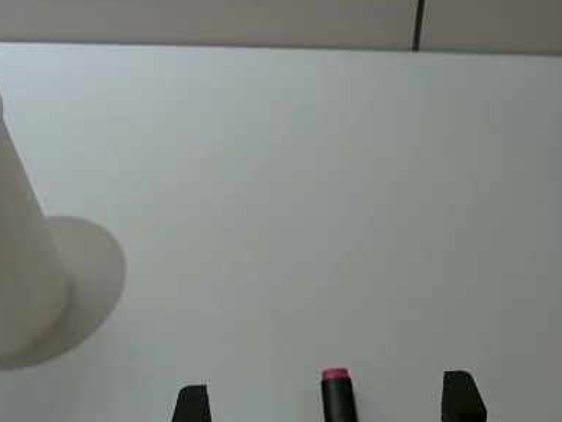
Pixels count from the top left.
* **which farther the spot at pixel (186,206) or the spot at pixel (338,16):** spot at pixel (338,16)
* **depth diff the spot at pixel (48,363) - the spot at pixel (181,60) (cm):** -16.0
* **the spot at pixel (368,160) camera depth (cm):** 36.2
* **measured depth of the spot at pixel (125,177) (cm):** 36.7
